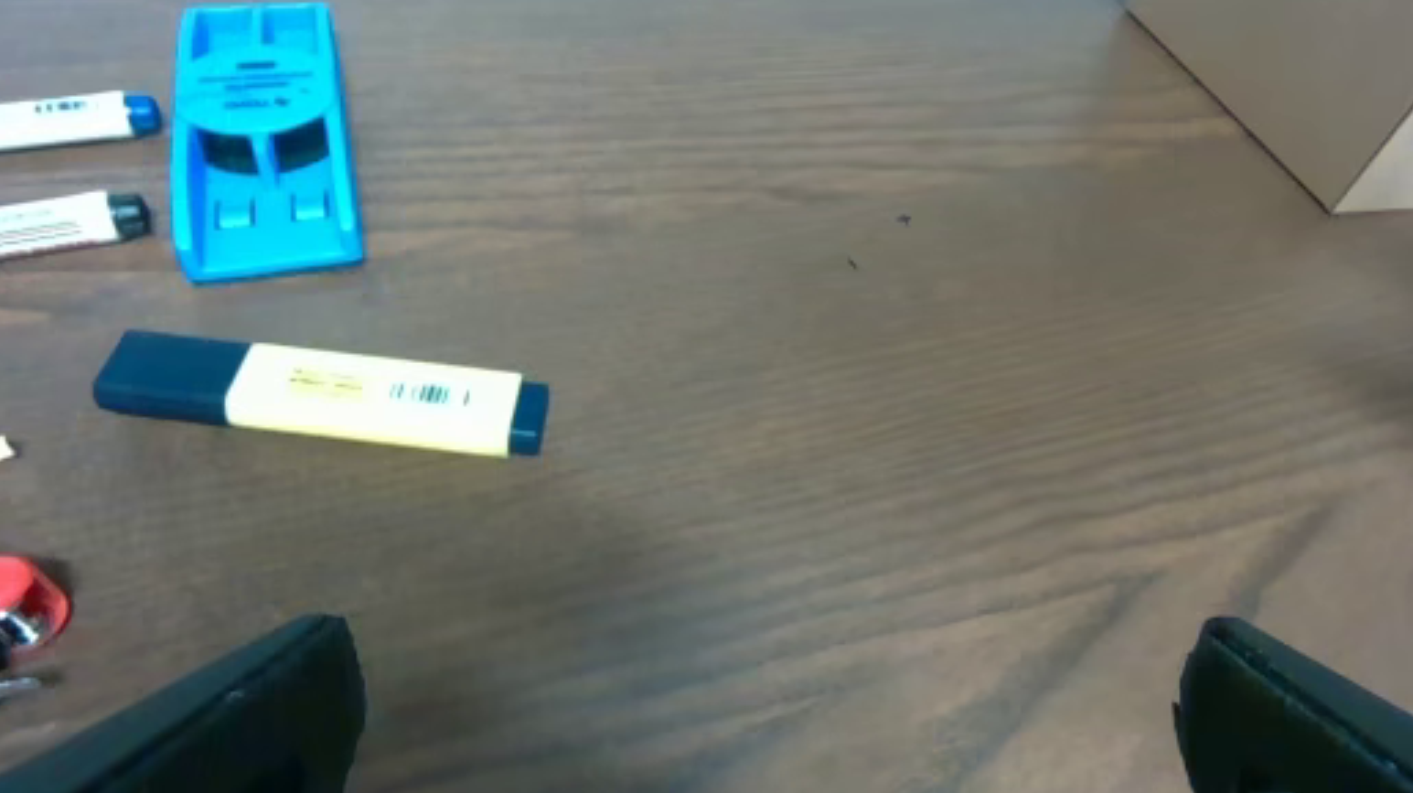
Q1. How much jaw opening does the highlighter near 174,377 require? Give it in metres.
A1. 0.024 metres

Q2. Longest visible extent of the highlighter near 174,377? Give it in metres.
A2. 0.116 metres

